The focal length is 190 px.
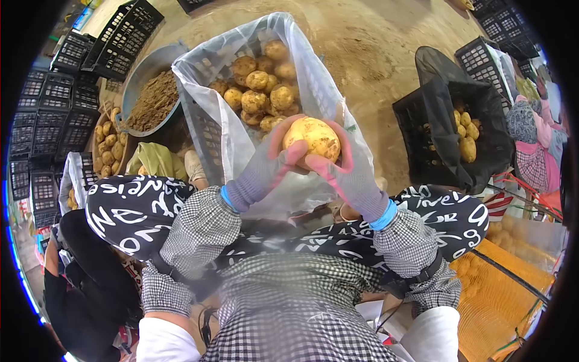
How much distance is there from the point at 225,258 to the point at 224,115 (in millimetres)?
325

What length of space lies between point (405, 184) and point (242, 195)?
2.223 ft

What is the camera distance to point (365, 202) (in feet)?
0.85

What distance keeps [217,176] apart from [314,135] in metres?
0.27

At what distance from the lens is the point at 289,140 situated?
26.2 cm

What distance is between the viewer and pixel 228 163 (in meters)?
0.42

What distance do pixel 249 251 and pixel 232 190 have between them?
0.16m

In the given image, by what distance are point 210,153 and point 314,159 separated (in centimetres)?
29.5

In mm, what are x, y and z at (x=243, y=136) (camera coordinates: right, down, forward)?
(-137, -133, 492)

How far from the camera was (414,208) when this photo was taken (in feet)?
1.07

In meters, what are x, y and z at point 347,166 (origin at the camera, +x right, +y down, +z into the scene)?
(0.076, -0.026, 0.252)

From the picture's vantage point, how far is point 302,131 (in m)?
0.25

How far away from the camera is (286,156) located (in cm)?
24.5

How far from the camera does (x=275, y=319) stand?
19.3 cm

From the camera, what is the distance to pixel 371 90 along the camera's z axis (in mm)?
664

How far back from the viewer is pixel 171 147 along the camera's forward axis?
0.65 meters

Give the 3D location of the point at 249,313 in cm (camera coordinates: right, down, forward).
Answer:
(-6.2, 18.4, 21.5)
